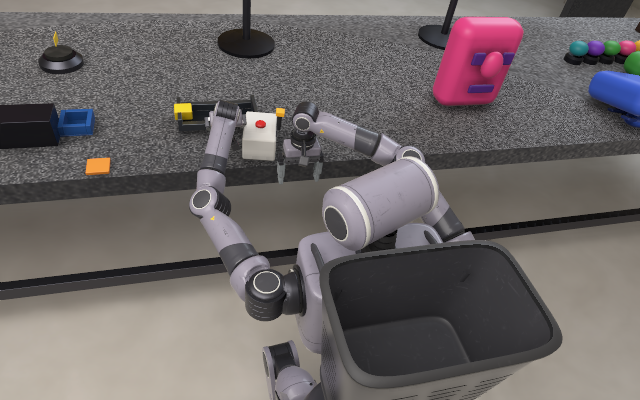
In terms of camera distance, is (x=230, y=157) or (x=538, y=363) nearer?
(x=230, y=157)

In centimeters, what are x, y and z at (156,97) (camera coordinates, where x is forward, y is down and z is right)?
(180.1, -38.8, -61.9)

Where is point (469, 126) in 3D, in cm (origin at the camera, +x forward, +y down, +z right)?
(190.8, -29.5, 60.0)

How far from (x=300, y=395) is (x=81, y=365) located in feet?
3.340

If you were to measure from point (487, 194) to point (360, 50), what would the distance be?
1.193 metres

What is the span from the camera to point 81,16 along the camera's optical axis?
7.168ft

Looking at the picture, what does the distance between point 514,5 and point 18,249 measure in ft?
16.690

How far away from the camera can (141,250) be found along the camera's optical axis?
224.6 cm

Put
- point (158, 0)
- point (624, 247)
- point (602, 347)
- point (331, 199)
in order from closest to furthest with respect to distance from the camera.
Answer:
1. point (331, 199)
2. point (602, 347)
3. point (624, 247)
4. point (158, 0)

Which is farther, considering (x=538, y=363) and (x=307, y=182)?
(x=307, y=182)

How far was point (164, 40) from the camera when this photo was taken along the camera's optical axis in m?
2.116

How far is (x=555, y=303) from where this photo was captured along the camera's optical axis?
2307mm

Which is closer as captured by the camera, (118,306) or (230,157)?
(230,157)

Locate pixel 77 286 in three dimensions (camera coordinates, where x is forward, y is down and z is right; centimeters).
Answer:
(183.4, 33.4, -93.5)

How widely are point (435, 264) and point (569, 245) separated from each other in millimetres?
2025

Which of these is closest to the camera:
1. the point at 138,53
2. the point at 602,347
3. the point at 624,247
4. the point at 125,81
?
the point at 125,81

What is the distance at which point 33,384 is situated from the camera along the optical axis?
5.770 ft

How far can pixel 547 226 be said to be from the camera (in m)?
2.353

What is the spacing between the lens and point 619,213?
247.1 cm

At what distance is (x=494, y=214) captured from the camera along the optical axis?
271.0 centimetres

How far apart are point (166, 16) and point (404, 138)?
1331mm

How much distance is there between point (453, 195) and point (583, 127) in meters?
0.893

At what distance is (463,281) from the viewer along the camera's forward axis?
0.988 metres
